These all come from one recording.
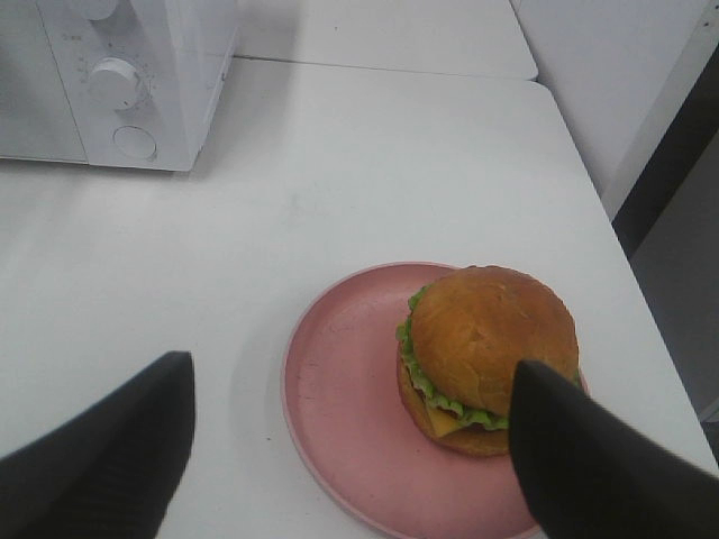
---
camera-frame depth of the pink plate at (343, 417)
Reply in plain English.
The pink plate at (343, 417) sits 35.4 centimetres from the camera.
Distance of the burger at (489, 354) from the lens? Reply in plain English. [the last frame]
Looking through the camera, the burger at (489, 354) is about 28.9 centimetres away.
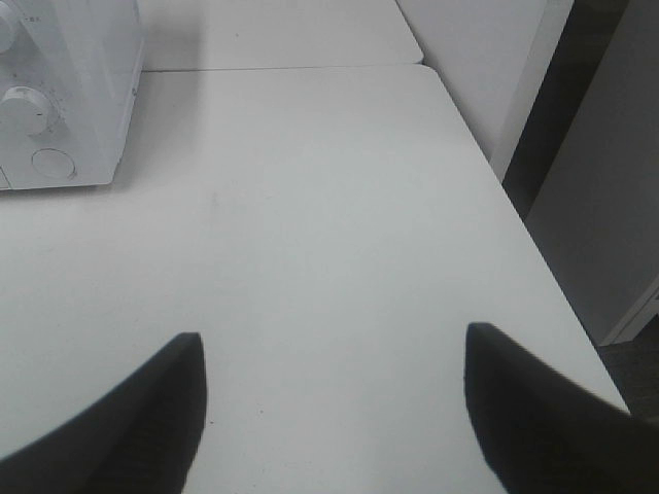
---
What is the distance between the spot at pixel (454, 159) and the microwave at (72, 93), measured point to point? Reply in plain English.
A string stretched from the spot at pixel (454, 159) to the microwave at (72, 93) would measure 38.6 centimetres.
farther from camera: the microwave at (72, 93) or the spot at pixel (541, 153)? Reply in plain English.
Depth comparison of the microwave at (72, 93) and the spot at pixel (541, 153): the farther is the spot at pixel (541, 153).
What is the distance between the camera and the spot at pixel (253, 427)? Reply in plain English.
Measured from the camera, the spot at pixel (253, 427) is 36.2 centimetres away.
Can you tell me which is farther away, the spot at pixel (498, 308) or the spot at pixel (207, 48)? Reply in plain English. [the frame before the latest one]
Of the spot at pixel (498, 308) and the spot at pixel (207, 48), the more distant from the viewpoint is the spot at pixel (207, 48).
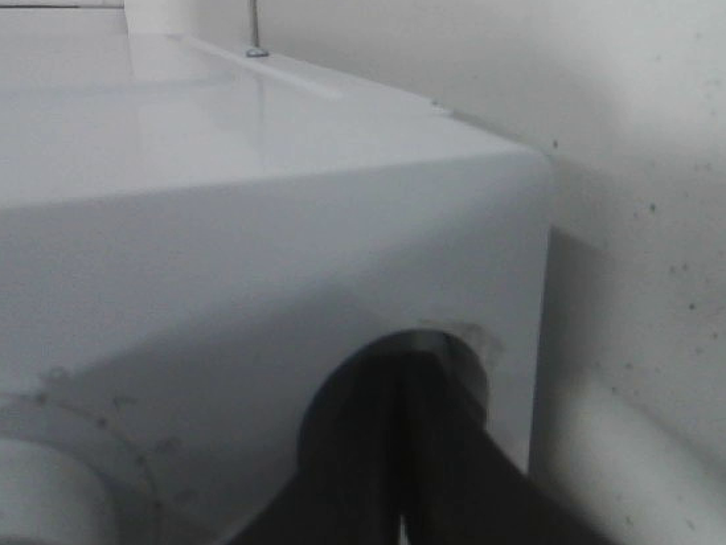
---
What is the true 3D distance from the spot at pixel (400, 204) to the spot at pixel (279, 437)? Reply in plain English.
The distance separating the spot at pixel (400, 204) and the spot at pixel (279, 437) is roughly 3.9 centimetres.
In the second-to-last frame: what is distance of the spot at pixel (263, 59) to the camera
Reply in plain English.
The estimated depth of the spot at pixel (263, 59) from the camera is 71.1 centimetres.
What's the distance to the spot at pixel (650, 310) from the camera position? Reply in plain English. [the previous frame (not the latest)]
The distance from the camera to the spot at pixel (650, 310) is 112.2 centimetres.
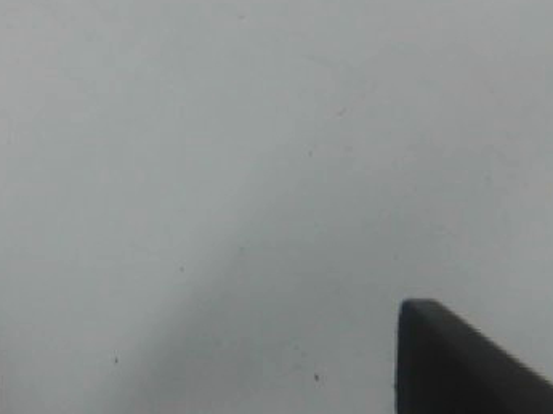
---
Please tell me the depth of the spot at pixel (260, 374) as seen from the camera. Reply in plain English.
The spot at pixel (260, 374) has a depth from the camera of 33.0 centimetres.
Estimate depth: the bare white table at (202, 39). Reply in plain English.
The camera is separated from the bare white table at (202, 39) by 32.6 centimetres.
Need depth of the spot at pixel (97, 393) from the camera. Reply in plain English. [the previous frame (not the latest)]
The distance between the lens and the spot at pixel (97, 393) is 8.6 centimetres.
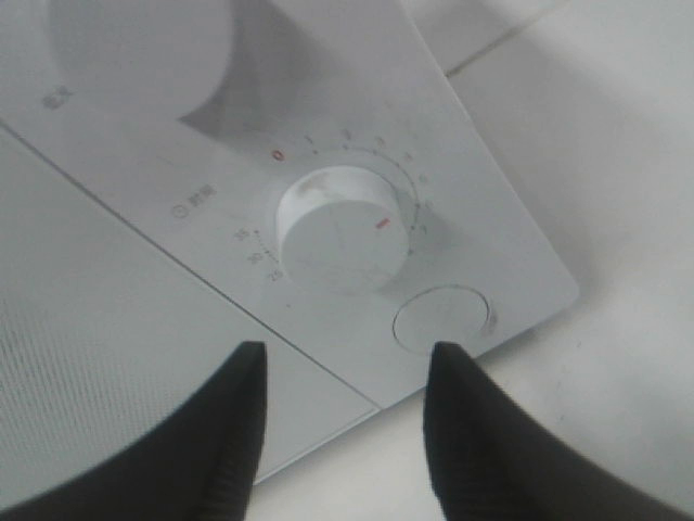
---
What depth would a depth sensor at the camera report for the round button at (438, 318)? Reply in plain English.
Judging by eye, the round button at (438, 318) is 19.3 centimetres from the camera.
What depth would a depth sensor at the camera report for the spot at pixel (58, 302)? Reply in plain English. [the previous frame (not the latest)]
The camera is separated from the spot at pixel (58, 302) by 31.0 centimetres.
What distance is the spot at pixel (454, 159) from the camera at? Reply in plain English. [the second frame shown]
Seen from the camera, the spot at pixel (454, 159) lies at a depth of 58.1 centimetres.
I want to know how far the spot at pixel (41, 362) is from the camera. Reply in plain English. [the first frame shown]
The spot at pixel (41, 362) is at a depth of 40.1 centimetres.
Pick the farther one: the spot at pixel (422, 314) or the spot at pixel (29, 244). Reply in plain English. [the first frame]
In terms of distance to the camera, between the spot at pixel (422, 314) and the spot at pixel (29, 244) the larger belongs to the spot at pixel (29, 244).
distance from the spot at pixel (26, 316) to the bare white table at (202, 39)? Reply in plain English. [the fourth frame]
The segment joining the spot at pixel (26, 316) and the bare white table at (202, 39) has a length of 13.2 centimetres.
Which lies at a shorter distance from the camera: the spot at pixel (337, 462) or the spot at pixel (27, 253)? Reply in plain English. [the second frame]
Looking at the spot at pixel (337, 462) and the spot at pixel (27, 253), the camera sits closer to the spot at pixel (337, 462).
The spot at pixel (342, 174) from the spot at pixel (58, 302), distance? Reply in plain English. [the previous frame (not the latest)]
Measured point to point, the spot at pixel (342, 174) and the spot at pixel (58, 302) are 12.7 centimetres apart.
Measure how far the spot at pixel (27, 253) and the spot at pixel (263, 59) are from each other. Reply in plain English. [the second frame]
A string stretched from the spot at pixel (27, 253) to the spot at pixel (263, 59) would measure 39.9 centimetres.
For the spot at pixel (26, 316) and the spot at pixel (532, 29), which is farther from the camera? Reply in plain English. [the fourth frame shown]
Of the spot at pixel (26, 316) and the spot at pixel (532, 29), the more distant from the viewpoint is the spot at pixel (532, 29).
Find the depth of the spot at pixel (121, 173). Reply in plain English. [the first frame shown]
Looking through the camera, the spot at pixel (121, 173) is about 53.0 centimetres away.
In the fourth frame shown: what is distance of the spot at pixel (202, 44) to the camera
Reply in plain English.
The spot at pixel (202, 44) lies at roughly 32.6 centimetres from the camera.
